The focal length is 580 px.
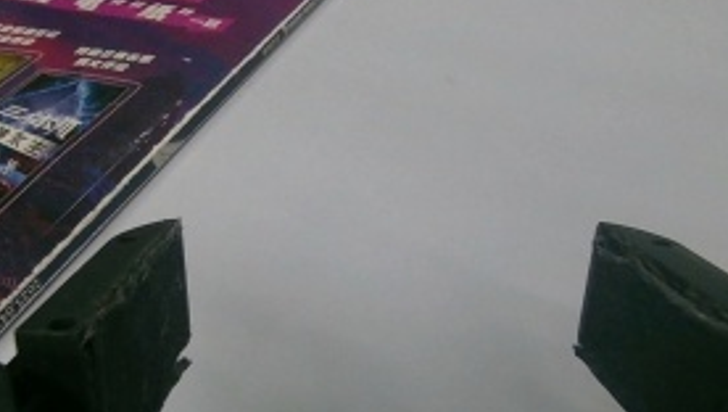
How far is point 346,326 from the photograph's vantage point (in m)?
0.138

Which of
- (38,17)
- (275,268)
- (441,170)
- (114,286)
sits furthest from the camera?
(38,17)

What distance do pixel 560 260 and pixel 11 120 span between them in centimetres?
17.4

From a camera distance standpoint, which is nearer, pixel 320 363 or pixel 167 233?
pixel 167 233

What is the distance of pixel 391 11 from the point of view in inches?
9.28

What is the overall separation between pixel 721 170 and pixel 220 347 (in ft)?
0.502

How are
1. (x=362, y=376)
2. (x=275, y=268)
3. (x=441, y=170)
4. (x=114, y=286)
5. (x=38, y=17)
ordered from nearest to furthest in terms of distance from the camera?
(x=114, y=286)
(x=362, y=376)
(x=275, y=268)
(x=441, y=170)
(x=38, y=17)

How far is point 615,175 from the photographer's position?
0.569 feet

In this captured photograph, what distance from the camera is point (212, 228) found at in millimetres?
159

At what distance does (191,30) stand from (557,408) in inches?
7.05

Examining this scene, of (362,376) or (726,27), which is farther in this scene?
(726,27)

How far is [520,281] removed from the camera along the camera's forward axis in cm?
14.8

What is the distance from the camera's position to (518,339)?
137 millimetres

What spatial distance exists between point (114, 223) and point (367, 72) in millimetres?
101

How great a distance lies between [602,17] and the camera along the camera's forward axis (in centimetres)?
23.3

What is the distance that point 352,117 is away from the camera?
19.1cm

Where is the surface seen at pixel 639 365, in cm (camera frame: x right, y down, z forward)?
(4.1, 2.4, 8.5)

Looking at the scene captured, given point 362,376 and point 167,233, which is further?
point 362,376

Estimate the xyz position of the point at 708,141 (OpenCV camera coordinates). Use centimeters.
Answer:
(10.7, -2.0, 18.5)

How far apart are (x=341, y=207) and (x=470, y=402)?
6.5 centimetres

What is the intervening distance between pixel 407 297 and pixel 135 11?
0.536 ft

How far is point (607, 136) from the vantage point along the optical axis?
186mm

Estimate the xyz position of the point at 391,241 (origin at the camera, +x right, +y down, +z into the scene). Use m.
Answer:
(0.007, 0.010, 0.156)
